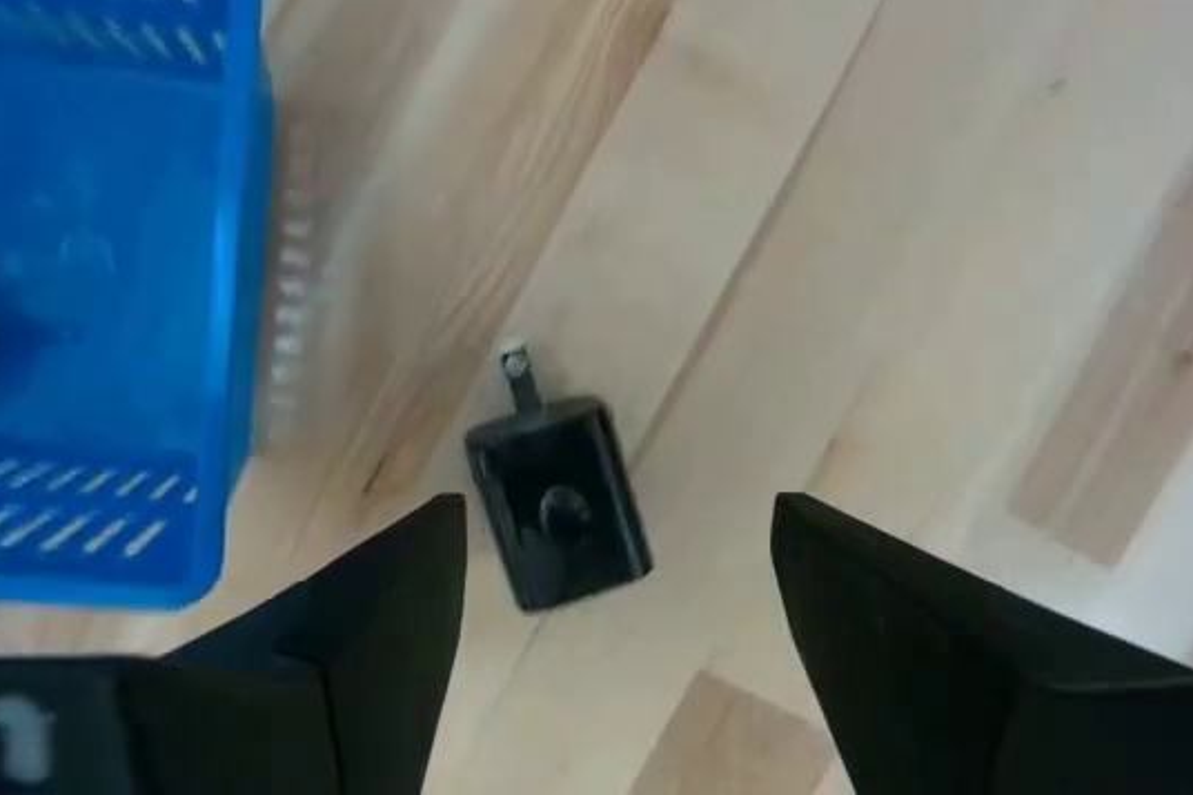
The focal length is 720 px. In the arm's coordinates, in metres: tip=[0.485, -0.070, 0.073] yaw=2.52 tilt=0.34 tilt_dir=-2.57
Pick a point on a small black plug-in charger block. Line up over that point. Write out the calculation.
Small black plug-in charger block: at (557, 506)
Where the gripper would land: (587, 488)
Offset right in the picture ≈ -0.006 m
Offset up in the picture ≈ -0.003 m
Picture right, in the arm's axes = (cos(yaw), sin(yaw)) = (cos(2.52), sin(2.52)) = (-0.813, 0.582)
Picture up, in the arm's axes = (-sin(yaw), cos(yaw)) = (-0.582, -0.813)
Move = offset right · picture right + offset up · picture up = -0.006 · (-0.813, 0.582) + (-0.003) · (-0.582, -0.813) = (0.007, -0.001) m
Target = tip + move = (0.485, -0.070) + (0.007, -0.001) = (0.492, -0.071) m
Length of the move = √(0.007² + (-0.001)²) = 0.007 m
Lined up before the move (within 0.02 m)? 0.007 < 0.02, so yes
